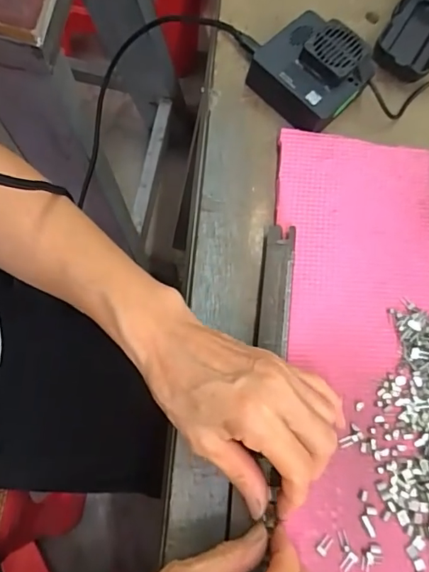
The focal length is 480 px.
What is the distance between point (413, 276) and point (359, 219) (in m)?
0.058

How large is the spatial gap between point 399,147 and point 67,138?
389 mm

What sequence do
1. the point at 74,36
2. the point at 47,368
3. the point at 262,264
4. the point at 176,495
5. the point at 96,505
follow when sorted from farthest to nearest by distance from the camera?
the point at 74,36 → the point at 96,505 → the point at 47,368 → the point at 262,264 → the point at 176,495

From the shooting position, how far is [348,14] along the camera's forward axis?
42.4 cm

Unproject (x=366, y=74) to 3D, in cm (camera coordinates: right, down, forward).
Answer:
(11.7, -16.6, 37.6)

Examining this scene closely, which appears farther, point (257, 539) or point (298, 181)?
point (298, 181)

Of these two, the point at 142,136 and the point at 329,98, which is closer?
the point at 329,98

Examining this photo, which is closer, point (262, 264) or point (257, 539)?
point (257, 539)

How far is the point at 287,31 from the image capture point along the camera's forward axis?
1.228 feet

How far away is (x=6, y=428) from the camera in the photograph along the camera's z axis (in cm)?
54.3

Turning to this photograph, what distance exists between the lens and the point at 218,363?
0.283 m

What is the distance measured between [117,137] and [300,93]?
0.831 metres

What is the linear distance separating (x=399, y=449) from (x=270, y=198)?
0.200 metres

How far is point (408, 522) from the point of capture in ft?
1.080

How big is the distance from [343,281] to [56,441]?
0.383 metres

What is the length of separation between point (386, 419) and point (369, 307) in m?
0.078

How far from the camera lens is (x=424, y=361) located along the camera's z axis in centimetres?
35.2

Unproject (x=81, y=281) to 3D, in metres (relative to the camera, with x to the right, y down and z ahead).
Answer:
(-0.086, -0.004, 0.305)

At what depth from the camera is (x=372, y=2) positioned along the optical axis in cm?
43.0

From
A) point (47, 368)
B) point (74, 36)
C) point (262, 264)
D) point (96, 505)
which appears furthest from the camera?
point (74, 36)

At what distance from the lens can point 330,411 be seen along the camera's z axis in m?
0.301

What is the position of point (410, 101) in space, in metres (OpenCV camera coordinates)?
(0.167, -0.160, 0.419)

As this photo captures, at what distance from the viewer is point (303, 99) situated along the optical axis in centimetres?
37.0
